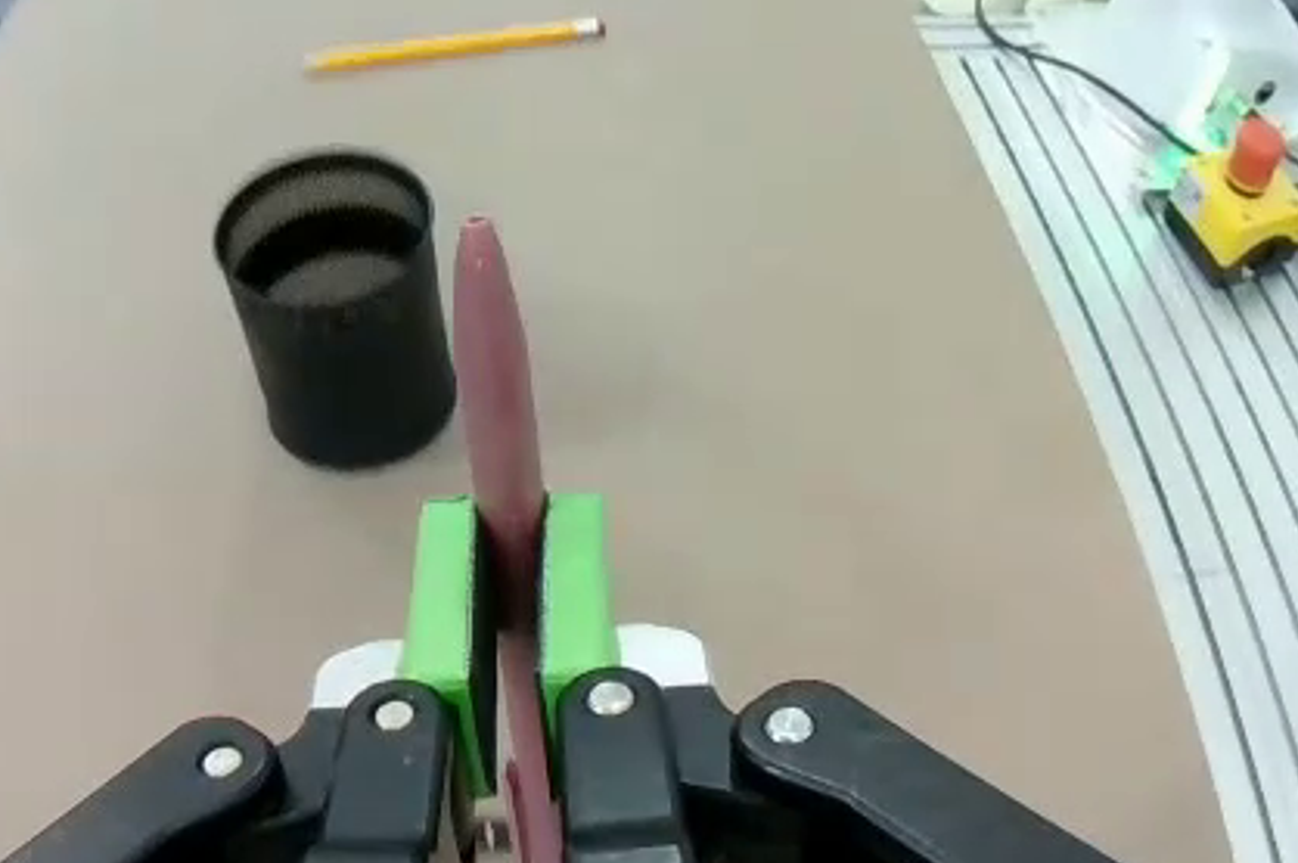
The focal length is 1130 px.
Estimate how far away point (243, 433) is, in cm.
46.8
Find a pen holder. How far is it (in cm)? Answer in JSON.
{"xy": [327, 243], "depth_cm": 45.6}
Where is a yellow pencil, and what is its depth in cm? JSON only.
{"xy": [535, 35], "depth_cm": 65.4}
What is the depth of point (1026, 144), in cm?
77.4
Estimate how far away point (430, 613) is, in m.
0.123
